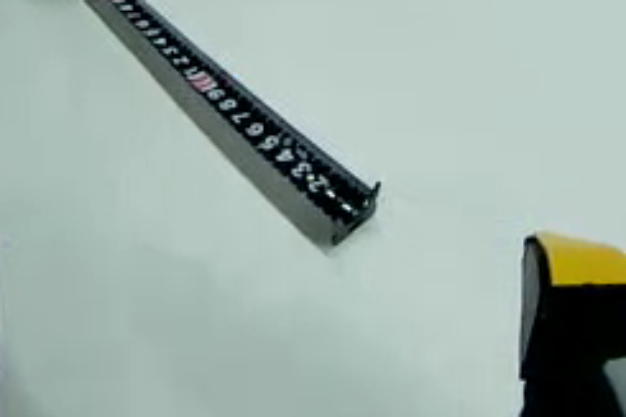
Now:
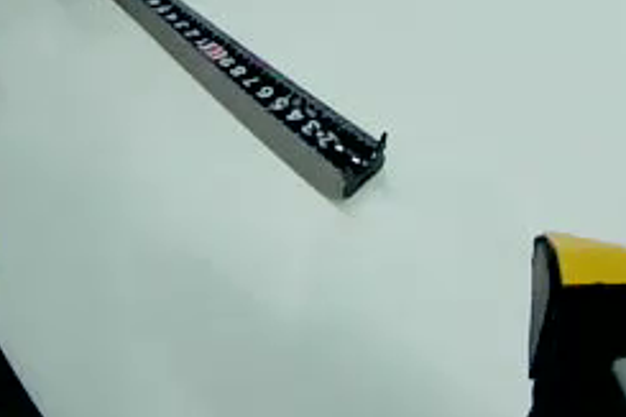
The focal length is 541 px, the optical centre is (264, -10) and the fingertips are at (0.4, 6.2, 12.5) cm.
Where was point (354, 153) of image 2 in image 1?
[345, 200]
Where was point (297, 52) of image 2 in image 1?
[289, 86]
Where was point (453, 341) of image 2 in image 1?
[444, 355]
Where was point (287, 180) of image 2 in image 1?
[275, 221]
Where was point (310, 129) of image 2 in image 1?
[300, 171]
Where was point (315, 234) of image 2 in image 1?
[304, 269]
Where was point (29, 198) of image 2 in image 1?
[8, 225]
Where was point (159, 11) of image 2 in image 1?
[148, 35]
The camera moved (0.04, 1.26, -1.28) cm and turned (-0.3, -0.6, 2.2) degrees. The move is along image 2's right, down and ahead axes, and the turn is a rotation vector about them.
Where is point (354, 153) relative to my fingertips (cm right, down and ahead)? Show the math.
Match in image 1: (345, 200)
Lens distortion: too large to triangulate
Depth by eye ≈ 21.1 cm
Right of the camera ≈ 3.7 cm
Down from the camera ≈ 6.6 cm
Offset = (right, down, depth) − fingertips = (3.7, 6.6, 21.1) − (0.4, 6.2, 12.5) = (3.3, 0.4, 8.6) cm
Between the fingers? no
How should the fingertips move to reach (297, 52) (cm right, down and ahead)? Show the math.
Match in image 1: (289, 86)
Lens distortion: small
Without the rotation = (289, 86) rotated by (0.3, 0.6, -2.2) degrees = (298, 82)
Parallax in y = 82 − 52 = 30 px
Pixels from centre = 82 − (-10) = 92 px
Depth = (focal length × move down − pixels from centre × move ahead) / parallax = (541 × 1.26 − 92 × (-1.28)) / 30 = (681.66 − (-117.76)) / 30 = 799.42 / 30 = 26.6 cm
Right of the camera = (x − centre x) × depth / focal length = (297 − 264) × 26.6 / 541 = 1.6 cm
Down from the camera = (y − centre y) × depth / focal length = (52 − (-10)) × 26.6 / 541 = 3.0 cm
Offset = (right, down, depth) − fingertips = (1.6, 3.0, 26.6) − (0.4, 6.2, 12.5) = (1.2, -3.2, 14.1) cm
Between the fingers? no
